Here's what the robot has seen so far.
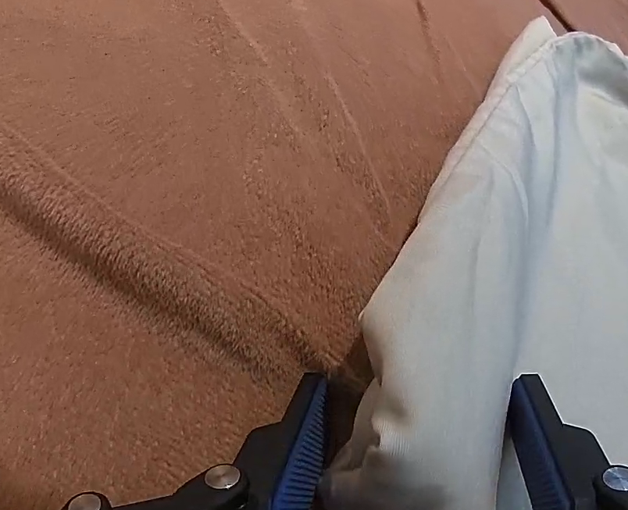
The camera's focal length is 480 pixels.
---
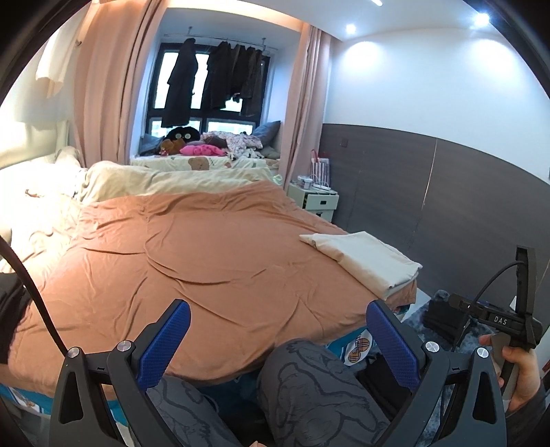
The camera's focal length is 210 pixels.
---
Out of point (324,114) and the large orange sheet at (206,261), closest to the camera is the large orange sheet at (206,261).
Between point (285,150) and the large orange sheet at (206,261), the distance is 165.1 cm.
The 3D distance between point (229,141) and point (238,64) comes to 94.2 cm.
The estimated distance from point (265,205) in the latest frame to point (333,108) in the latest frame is 158.1 cm.
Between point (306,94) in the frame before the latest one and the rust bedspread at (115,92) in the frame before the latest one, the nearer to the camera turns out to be the rust bedspread at (115,92) in the frame before the latest one.
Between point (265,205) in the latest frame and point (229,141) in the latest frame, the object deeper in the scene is point (229,141) in the latest frame.
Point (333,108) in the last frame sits 189.3 cm from the camera.
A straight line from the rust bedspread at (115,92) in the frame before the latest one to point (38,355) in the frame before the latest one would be 7.3 cm long.
